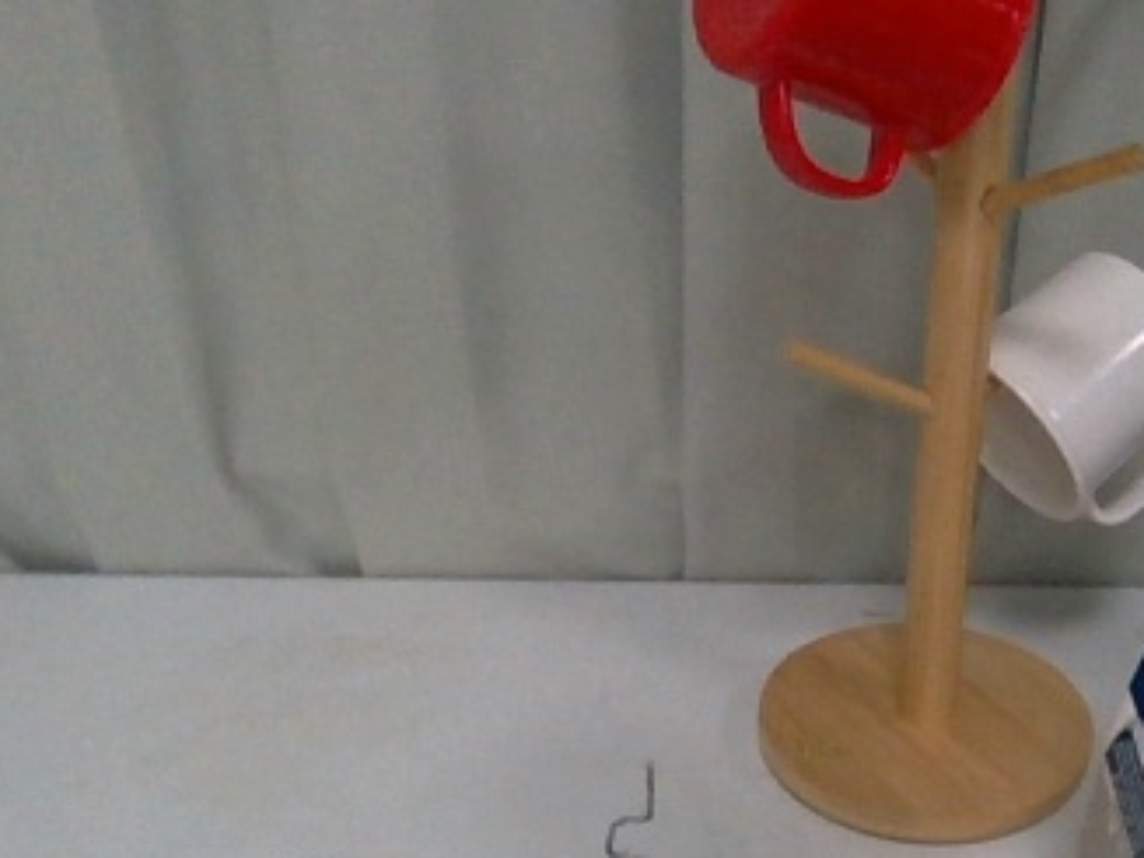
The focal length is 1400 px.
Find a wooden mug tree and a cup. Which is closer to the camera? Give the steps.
Wooden mug tree: pixel (925, 730), depth ≈ 51.8 cm
Cup: pixel (1096, 355), depth ≈ 45.9 cm
Depths: 45.9 < 51.8
Closer: cup
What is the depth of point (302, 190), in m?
0.497
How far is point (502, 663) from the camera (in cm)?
57.5
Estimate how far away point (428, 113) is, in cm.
48.3
